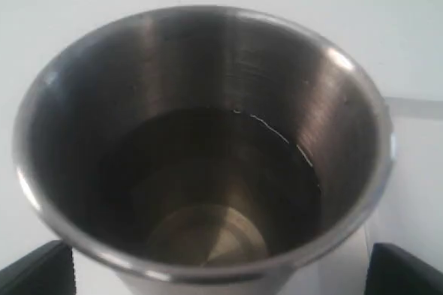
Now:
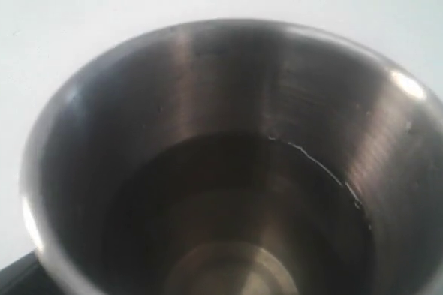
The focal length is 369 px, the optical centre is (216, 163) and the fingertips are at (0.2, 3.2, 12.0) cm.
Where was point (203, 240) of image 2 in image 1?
[181, 206]
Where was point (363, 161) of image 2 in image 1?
[312, 129]
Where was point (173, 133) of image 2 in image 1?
[147, 110]
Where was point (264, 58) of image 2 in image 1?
[224, 41]
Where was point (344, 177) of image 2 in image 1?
[297, 143]
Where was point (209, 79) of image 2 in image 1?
[176, 60]
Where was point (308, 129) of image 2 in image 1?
[266, 103]
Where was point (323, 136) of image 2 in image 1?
[279, 109]
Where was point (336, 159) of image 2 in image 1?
[290, 128]
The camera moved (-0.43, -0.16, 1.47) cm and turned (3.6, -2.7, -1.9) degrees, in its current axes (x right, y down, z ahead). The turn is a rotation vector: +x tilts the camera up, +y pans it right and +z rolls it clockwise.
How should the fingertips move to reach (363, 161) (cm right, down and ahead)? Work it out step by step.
Same point in image 1: (312, 129)
Lens distortion: small
With the camera's turn undone = (312, 129) rotated by (-3.6, 2.7, 1.9) degrees = (331, 155)
Shift in x = 331 − 363 = -32 px
Pixels from centre = 331 − 216 = 115 px
Depth = (focal length × move right − pixels from centre × move ahead) / shift = (369 × (-0.43) − 115 × 1.47) / (-32) = (-158.67 − 169.05) / (-32) = -327.72 / (-32) = 10.2 cm
Right of the camera = (x − centre x) × depth / focal length = (363 − 216) × 10.2 / 369 = 4.1 cm
Down from the camera = (y − centre y) × depth / focal length = (161 − 163) × 10.2 / 369 = -0.1 cm
From the fingertips = (right, down, depth) − fingertips = (4.1, -0.1, 10.2) − (0.2, 3.2, 12.0) = (3.9, -3.3, -1.8) cm
Between the fingers? no
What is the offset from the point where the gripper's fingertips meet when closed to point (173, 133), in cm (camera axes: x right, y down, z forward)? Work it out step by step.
Same point in image 1: (147, 110)
Lens distortion: small
With the camera's turn undone = (147, 110) rotated by (-3.6, 2.7, 1.9) degrees = (167, 132)
Shift in x = 167 − 173 = -6 px, too small to triangulate
Estimated depth ≈ 11.6 cm
Right of the camera = (x − centre x) × depth / focal length = (173 − 216) × 11.6 / 369 = -1.4 cm
Down from the camera = (y − centre y) × depth / focal length = (133 − 163) × 11.6 / 369 = -0.9 cm
From the fingertips = (right, down, depth) − fingertips = (-1.4, -0.9, 11.6) − (0.2, 3.2, 12.0) = (-1.6, -4.1, -0.4) cm
Between the fingers? no
